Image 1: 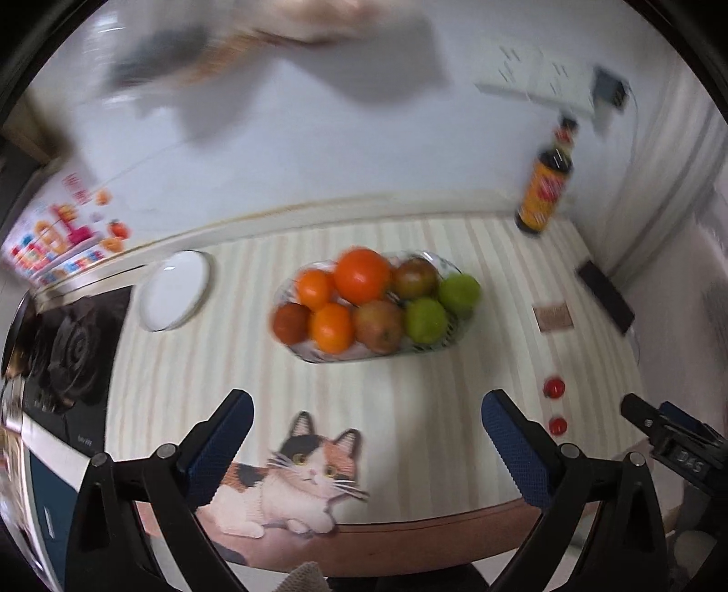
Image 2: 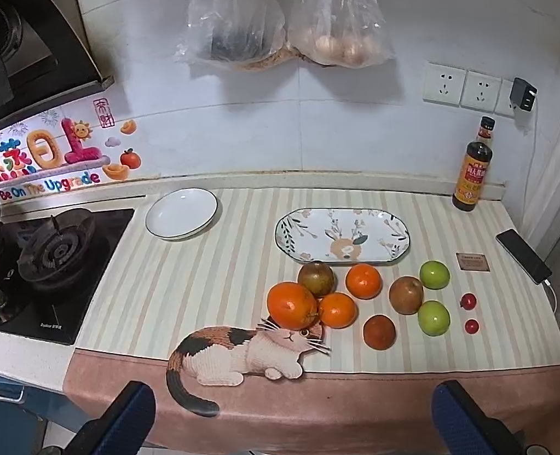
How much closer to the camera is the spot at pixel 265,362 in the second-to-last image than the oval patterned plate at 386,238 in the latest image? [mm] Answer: 310 millimeters
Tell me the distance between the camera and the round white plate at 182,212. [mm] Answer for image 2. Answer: Roughly 798 millimeters
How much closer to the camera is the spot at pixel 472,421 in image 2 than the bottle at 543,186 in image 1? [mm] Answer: 288 millimeters
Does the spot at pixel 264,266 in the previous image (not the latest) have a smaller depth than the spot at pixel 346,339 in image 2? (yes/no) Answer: Yes
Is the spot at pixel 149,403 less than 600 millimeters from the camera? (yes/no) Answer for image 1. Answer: Yes
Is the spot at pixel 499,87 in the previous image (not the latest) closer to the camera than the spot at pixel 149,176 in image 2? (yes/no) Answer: Yes
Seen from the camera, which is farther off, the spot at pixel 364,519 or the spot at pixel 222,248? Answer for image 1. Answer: The spot at pixel 222,248
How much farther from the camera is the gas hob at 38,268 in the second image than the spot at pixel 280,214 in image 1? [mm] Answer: 223 millimeters
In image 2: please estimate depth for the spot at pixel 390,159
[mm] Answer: Roughly 771 millimeters
